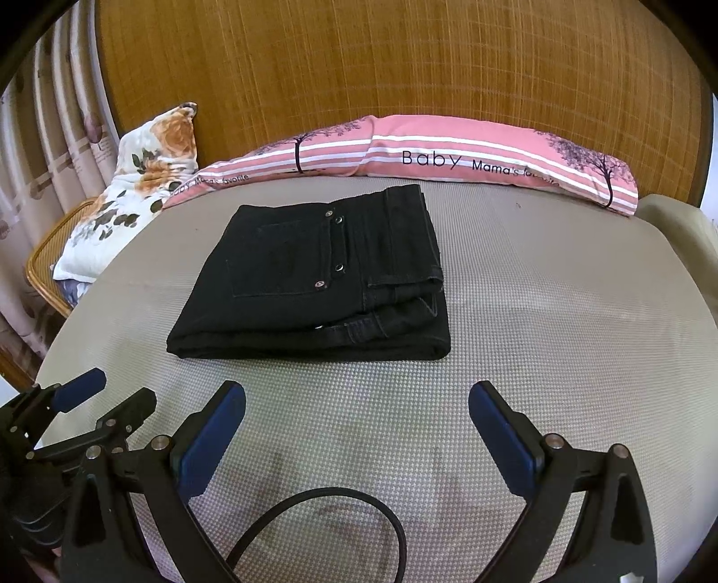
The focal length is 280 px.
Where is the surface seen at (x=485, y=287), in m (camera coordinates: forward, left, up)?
(0.254, -0.127, 0.017)

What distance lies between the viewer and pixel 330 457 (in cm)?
16.8

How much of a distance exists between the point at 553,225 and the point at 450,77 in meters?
0.377

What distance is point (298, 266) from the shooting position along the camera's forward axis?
0.259 meters

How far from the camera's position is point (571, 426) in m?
0.149

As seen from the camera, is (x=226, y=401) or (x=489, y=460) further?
(x=489, y=460)

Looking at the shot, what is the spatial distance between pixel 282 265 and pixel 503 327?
0.712 ft

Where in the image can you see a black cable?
(335, 492)

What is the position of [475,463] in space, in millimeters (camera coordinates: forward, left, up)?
(151, -79, -106)

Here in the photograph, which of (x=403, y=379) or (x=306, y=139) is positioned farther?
(x=306, y=139)

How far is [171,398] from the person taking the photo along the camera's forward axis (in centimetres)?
20.6

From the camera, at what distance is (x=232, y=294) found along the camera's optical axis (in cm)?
24.7

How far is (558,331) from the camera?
0.207m

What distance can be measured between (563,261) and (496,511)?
0.285 metres

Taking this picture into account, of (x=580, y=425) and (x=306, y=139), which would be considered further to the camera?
(x=306, y=139)

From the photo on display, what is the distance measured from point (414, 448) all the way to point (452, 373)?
0.065 meters

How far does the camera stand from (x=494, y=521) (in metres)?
0.120

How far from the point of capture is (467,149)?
36.9 cm
